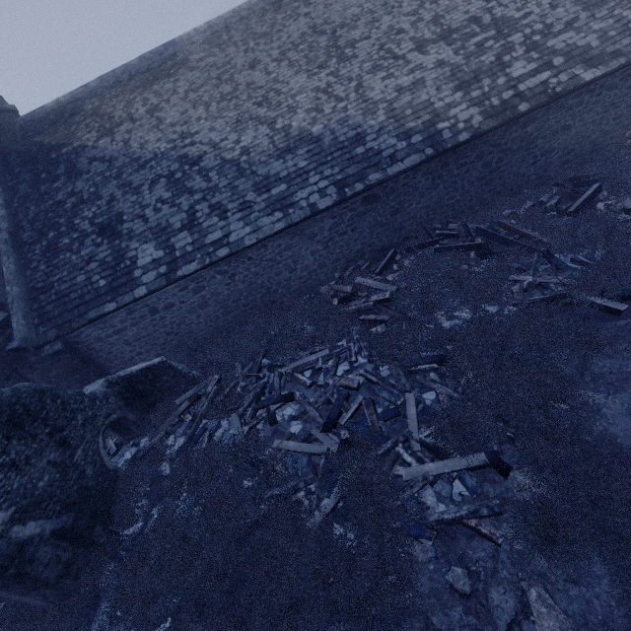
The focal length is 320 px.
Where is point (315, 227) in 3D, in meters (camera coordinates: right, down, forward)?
(-0.02, -2.97, 10.62)

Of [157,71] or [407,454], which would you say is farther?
[157,71]

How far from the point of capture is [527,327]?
6.74 meters

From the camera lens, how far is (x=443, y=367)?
728 centimetres

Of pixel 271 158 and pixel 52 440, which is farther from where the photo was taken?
pixel 271 158

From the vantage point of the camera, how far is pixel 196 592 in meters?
5.57

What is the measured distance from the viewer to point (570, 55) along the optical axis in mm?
9992

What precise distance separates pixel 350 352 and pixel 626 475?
5537 millimetres

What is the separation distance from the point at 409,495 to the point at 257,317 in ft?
25.4

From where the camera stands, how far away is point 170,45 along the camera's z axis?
40.0 ft

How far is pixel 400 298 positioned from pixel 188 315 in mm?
7400

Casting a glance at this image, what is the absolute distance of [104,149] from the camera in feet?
38.2

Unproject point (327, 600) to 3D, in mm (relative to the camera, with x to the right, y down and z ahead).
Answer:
(181, 4188, 4629)

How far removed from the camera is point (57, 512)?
21.0 feet

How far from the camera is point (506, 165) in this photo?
1086 cm

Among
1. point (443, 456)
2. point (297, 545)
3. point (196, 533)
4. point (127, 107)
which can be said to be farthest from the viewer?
point (127, 107)

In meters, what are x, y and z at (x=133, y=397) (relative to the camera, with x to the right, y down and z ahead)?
(-5.45, 2.47, 9.46)

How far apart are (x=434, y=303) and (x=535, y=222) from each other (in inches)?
175

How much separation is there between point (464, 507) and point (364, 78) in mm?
12587

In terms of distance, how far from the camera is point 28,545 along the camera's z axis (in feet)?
18.9

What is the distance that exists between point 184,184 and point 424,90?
28.4 ft

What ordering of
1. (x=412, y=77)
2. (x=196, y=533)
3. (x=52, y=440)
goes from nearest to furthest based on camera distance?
(x=196, y=533), (x=52, y=440), (x=412, y=77)

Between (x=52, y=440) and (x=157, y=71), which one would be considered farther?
(x=157, y=71)
